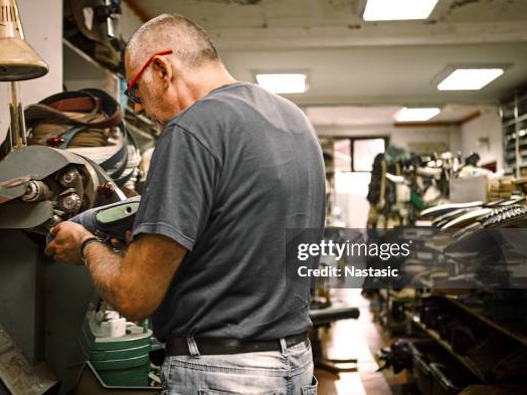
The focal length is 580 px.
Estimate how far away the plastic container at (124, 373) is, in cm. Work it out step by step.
Edge pixels: (91, 368), (150, 363)
True size ≈ 20.5 cm
Size in the image = √((150 - 91)² + (368 - 363)²) = 59 px
Depth = focal length · true size / size in the image = 580 · 20.5 / 59 = 201.5 cm
